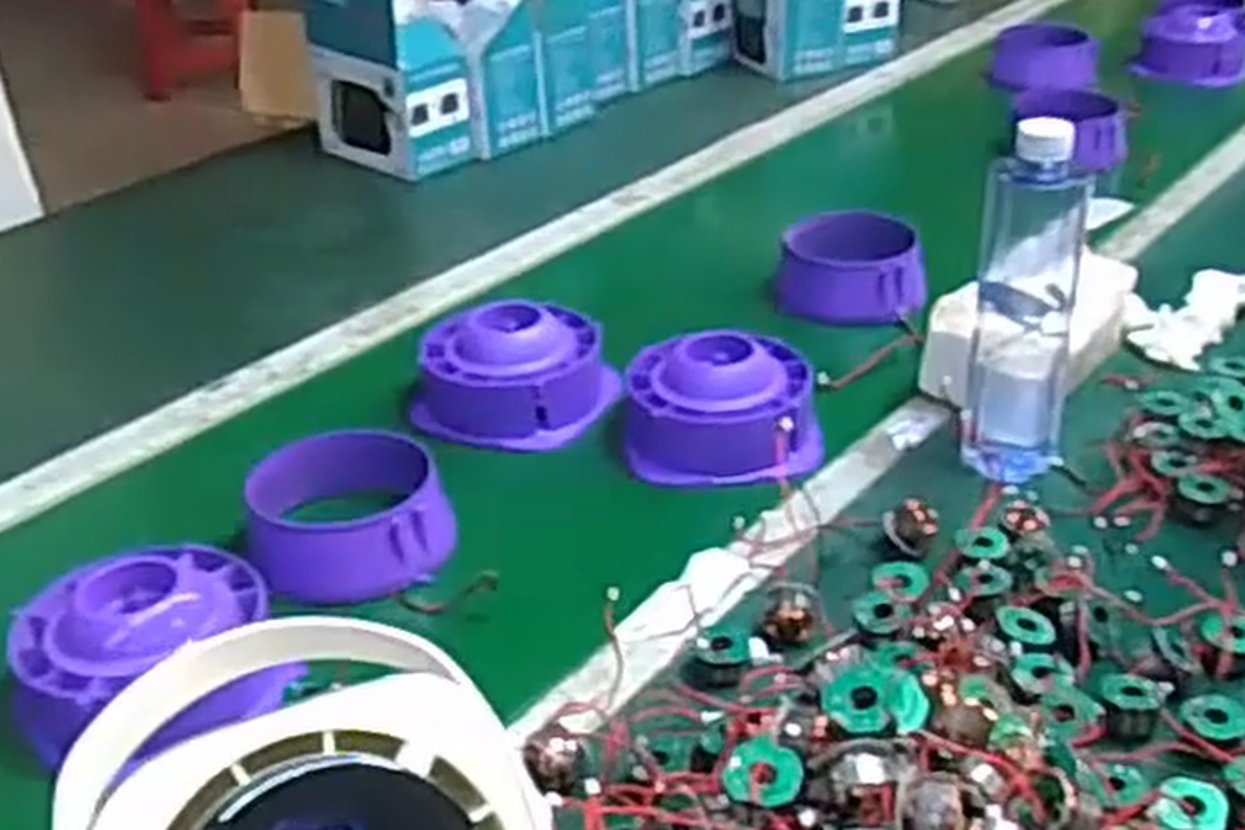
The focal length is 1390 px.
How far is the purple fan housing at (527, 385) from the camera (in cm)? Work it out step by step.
Edges: (414, 381), (620, 381)
Real size ~ 15.2 cm
Size in the image = 620 - 414 = 206 px
Depth = focal length * real size / size in the image = 1390 * 15.2 / 206 = 102.6 cm
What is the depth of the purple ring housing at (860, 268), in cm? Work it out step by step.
Edges: (774, 276), (927, 276)
Real size ~ 12.9 cm
Size in the image = 927 - 774 = 153 px
Depth = focal length * real size / size in the image = 1390 * 12.9 / 153 = 117.2 cm
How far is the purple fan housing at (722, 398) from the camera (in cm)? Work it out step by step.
Edges: (620, 426), (821, 426)
Real size ~ 14.0 cm
Size in the image = 821 - 620 = 201 px
Depth = focal length * real size / size in the image = 1390 * 14.0 / 201 = 96.8 cm
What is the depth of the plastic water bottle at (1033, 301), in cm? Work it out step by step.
Edges: (1049, 116), (1005, 487)
Real size ~ 24.7 cm
Size in the image = sqrt((1049 - 1005)**2 + (487 - 116)**2) = 374 px
Depth = focal length * real size / size in the image = 1390 * 24.7 / 374 = 91.8 cm
